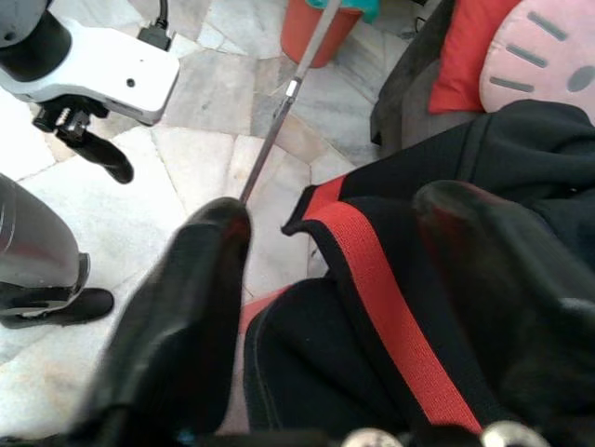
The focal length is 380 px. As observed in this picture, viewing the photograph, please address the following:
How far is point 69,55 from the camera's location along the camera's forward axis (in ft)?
0.751

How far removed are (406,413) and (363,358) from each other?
0.021 m

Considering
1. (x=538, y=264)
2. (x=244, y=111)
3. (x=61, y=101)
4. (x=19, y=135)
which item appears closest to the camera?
(x=538, y=264)

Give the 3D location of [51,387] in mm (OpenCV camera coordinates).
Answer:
(-457, 310, 696)

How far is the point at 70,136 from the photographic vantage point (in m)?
0.260

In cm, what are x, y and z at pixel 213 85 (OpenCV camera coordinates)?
(-24.9, -39.3, 110.2)

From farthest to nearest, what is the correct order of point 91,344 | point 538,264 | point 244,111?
point 244,111 > point 91,344 > point 538,264

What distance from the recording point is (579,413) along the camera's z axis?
0.063m

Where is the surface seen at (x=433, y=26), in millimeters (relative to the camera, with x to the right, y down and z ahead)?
(344, -493, 961)

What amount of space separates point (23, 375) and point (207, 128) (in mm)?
685

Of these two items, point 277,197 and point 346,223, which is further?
point 277,197

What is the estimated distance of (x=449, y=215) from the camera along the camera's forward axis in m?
0.084

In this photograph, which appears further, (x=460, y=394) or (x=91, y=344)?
(x=91, y=344)

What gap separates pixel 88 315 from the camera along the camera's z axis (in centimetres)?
74.1

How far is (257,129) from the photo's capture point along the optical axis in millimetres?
1088

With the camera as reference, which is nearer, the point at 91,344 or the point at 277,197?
the point at 91,344

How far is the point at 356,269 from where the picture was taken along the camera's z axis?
0.135 m

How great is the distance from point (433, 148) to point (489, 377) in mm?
117

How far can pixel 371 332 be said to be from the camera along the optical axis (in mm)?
129

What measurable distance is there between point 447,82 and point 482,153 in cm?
71.4

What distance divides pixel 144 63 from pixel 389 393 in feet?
0.765

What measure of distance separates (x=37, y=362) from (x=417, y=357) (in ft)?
2.674

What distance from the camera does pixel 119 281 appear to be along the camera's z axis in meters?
0.802
